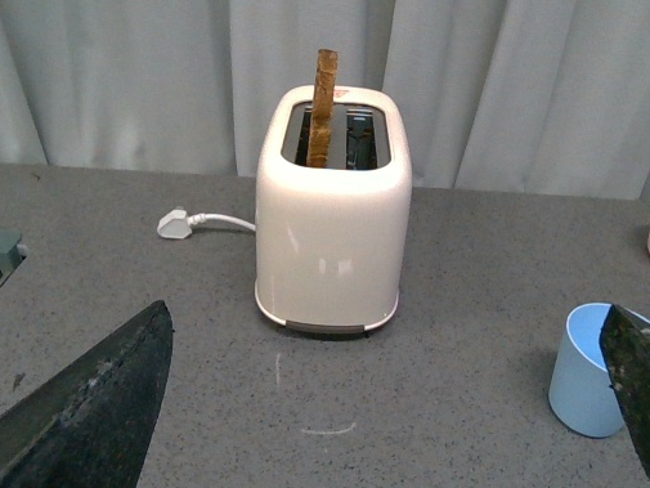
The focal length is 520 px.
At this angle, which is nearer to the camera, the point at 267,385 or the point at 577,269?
the point at 267,385

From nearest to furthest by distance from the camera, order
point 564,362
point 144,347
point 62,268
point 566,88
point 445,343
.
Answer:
point 144,347 < point 564,362 < point 445,343 < point 62,268 < point 566,88

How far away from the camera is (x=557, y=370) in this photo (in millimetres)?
403

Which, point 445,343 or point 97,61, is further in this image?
point 97,61

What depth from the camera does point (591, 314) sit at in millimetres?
402

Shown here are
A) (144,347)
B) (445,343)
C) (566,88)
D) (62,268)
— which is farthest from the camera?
(566,88)

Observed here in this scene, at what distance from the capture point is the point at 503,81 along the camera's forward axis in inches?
24.13

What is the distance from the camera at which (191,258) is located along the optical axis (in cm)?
56.4

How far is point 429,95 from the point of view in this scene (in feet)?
2.125

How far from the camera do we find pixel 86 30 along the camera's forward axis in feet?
2.058

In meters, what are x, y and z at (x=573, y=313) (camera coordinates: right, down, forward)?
(0.192, 0.054, 0.394)

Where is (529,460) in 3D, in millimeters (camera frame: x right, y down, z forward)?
(153, 162, 385)

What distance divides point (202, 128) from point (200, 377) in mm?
374

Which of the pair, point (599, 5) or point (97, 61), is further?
point (97, 61)

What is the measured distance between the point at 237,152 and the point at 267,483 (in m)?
0.457

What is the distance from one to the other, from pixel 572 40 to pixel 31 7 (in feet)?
2.129

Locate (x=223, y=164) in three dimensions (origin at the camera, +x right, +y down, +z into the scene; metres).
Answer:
(-0.142, -0.112, 0.721)

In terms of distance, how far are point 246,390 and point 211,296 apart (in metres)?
0.122

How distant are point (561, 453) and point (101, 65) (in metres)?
0.664

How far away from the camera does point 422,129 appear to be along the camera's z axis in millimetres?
676

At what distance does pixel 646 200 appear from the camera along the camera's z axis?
72.0 cm

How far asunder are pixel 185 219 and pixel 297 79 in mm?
223

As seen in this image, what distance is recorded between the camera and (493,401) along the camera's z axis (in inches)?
16.77
